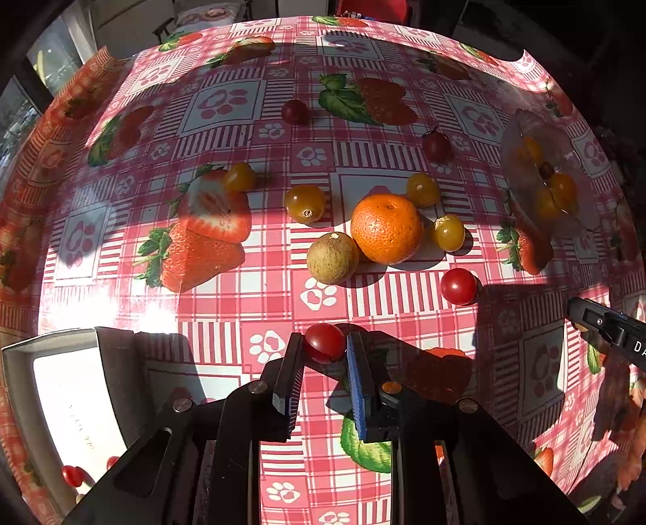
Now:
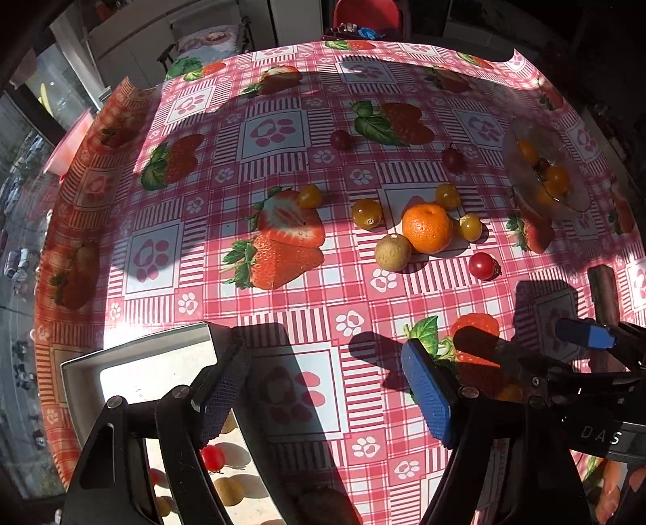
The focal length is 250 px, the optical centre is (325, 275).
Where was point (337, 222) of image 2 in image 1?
[269, 212]
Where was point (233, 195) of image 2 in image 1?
[162, 174]
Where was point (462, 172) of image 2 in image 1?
[447, 163]
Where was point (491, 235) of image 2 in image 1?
[476, 246]
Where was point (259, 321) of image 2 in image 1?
[162, 330]
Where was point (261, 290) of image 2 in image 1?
[169, 291]
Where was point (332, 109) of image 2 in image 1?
[297, 80]
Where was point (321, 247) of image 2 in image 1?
[244, 243]
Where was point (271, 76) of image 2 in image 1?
[242, 47]
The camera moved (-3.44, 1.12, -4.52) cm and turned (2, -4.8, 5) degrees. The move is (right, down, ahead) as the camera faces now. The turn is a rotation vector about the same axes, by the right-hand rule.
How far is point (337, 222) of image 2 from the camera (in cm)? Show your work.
In image 1: (269, 212)
Lens distortion: small
Corrected for the turn = (269, 212) rotated by (-2, 4.8, -5) degrees = (286, 226)
Parallax in x = 286 − 337 = -51 px
Pixels from centre = 286 − 325 = -39 px
Depth = (focal length × move right − pixels from centre × move ahead) ÷ parallax = (250 × (-3.44) − (-39) × (-4.52)) ÷ (-51) = (-860 − 176.28) ÷ (-51) = -1036.28 ÷ (-51) = 20.3 cm
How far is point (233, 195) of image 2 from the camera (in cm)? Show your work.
In image 1: (162, 174)
Lens distortion: too large to triangulate
Estimated depth ≈ 20.8 cm
